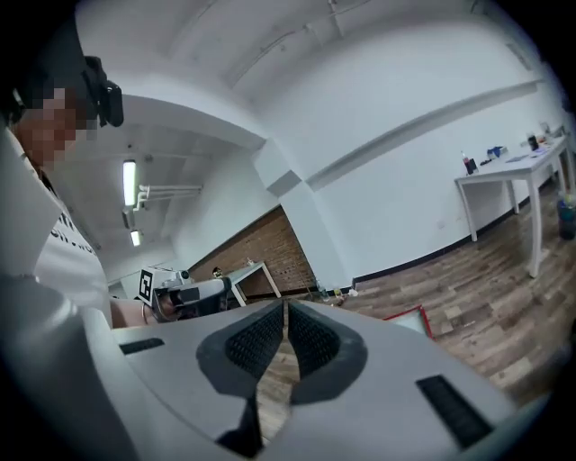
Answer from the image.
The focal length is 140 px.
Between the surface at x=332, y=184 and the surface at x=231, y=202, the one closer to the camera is the surface at x=332, y=184.
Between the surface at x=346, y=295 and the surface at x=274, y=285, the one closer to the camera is the surface at x=346, y=295.
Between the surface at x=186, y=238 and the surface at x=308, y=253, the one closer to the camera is the surface at x=308, y=253.
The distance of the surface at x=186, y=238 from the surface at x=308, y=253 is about 12.7 feet.
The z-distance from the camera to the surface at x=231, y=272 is 9.4 feet.
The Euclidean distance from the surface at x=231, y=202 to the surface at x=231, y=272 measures 5.1 feet.
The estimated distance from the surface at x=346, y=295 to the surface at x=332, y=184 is 4.5 feet.
